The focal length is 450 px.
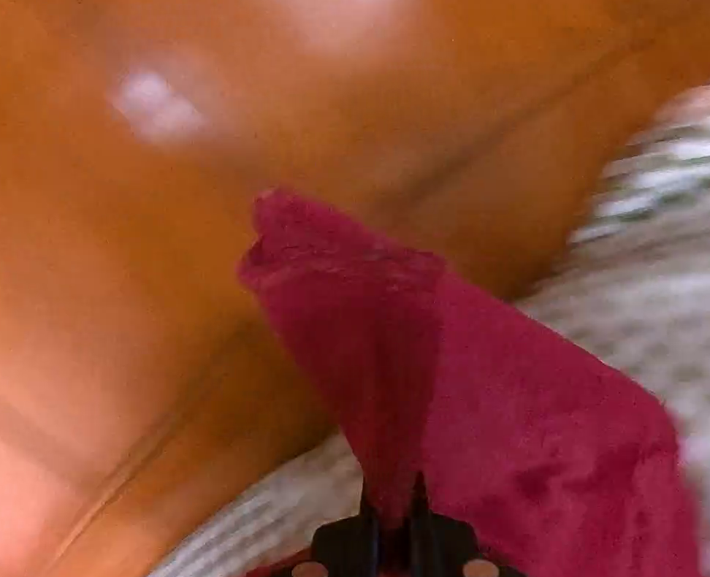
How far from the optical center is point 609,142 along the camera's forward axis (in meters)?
0.370

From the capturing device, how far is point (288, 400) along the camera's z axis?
43.5 centimetres

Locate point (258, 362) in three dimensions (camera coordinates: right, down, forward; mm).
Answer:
(-91, 67, 413)

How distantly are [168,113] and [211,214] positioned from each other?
91 millimetres

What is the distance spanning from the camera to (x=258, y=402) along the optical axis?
16.92 inches

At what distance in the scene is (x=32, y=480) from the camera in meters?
0.424

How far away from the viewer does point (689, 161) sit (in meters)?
0.290

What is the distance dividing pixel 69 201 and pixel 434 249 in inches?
12.52

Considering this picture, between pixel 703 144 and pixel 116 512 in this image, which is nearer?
pixel 703 144

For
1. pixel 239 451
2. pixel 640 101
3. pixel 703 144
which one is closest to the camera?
pixel 703 144

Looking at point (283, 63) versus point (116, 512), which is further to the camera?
point (116, 512)

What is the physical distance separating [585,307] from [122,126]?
396 mm

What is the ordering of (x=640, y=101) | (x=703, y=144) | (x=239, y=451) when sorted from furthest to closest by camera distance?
(x=239, y=451), (x=640, y=101), (x=703, y=144)

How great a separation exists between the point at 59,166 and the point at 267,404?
0.300 meters

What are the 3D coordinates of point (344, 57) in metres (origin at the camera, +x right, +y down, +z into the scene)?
(-0.011, -0.180, 0.318)

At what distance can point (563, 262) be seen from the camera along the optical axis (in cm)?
41.3

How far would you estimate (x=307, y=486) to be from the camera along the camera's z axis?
417mm

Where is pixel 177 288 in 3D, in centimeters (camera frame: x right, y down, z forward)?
(-15.2, -0.5, 37.1)

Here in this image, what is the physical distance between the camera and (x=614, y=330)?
0.983ft

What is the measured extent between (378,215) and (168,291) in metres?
0.189

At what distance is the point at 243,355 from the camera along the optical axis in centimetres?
40.7

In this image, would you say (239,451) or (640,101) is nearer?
(640,101)

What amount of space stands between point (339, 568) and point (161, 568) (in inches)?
24.10
